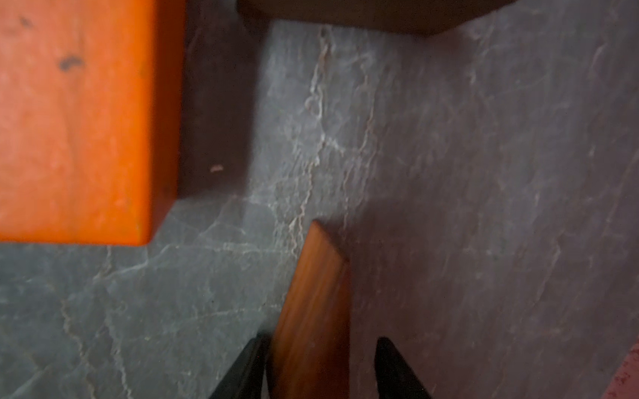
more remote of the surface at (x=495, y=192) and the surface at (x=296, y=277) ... The surface at (x=495, y=192)
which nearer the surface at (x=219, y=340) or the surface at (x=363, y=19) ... The surface at (x=363, y=19)
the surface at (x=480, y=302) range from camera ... 0.140 m
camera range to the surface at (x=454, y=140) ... 0.103 m
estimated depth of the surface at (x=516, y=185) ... 0.123 m
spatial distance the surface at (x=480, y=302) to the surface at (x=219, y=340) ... 0.133 m
